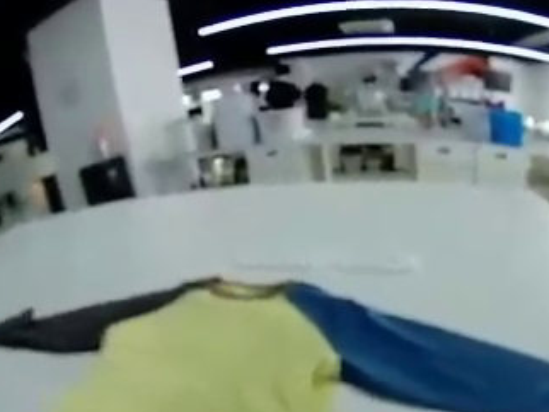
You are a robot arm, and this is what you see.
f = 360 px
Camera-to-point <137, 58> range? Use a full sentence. The range from the camera to point <137, 58> is 9.5 ft.
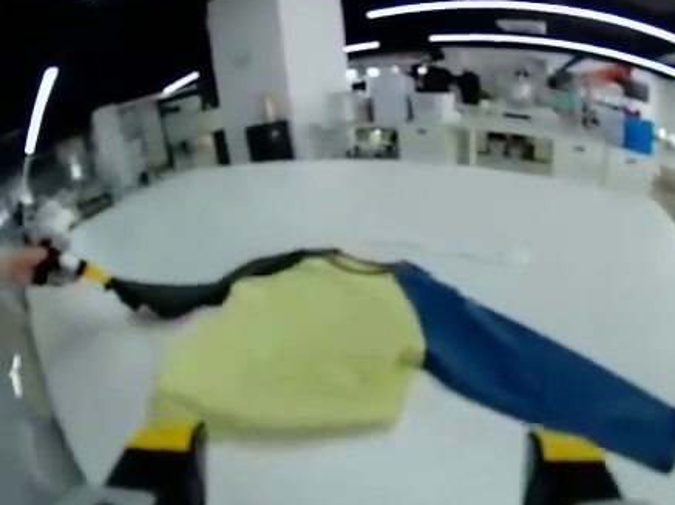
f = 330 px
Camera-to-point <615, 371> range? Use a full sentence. The range from the camera to point <615, 371> is 0.8 ft.
